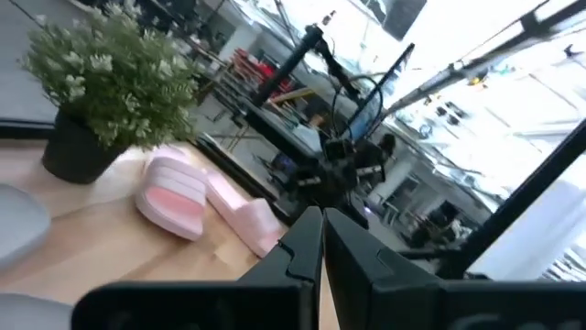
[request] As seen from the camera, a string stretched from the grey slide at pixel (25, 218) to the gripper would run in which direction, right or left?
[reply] right
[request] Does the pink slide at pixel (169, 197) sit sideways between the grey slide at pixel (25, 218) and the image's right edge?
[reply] yes
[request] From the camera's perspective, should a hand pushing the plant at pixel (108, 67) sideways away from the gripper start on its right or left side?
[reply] right
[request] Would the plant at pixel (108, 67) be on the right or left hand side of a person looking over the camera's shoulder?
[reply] left
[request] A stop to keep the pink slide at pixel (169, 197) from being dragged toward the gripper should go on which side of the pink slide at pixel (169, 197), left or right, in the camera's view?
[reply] right
